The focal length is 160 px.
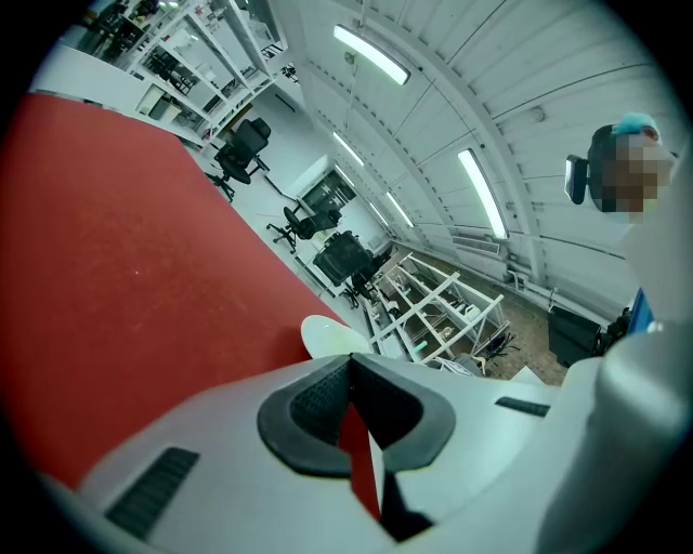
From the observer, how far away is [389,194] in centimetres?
405.3

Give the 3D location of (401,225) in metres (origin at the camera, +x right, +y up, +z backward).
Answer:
(1.512, 1.424, -4.204)

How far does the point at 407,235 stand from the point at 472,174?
109.07 inches

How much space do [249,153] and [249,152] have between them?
1.7cm

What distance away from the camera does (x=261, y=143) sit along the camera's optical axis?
1.774m

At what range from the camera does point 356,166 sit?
385.4 centimetres

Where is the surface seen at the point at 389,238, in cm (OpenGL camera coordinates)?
(119.9, 108.0, -432.5)

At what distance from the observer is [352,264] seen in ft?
6.718

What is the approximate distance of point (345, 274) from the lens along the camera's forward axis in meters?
2.102

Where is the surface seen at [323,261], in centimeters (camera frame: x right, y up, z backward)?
(-27.5, 21.1, -203.6)

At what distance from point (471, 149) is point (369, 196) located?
9.923 ft

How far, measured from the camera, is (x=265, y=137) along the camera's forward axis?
1764mm

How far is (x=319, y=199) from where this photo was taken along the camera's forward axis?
394.4 centimetres

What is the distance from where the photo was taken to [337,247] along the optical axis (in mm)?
1964

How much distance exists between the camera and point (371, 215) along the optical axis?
4.121m
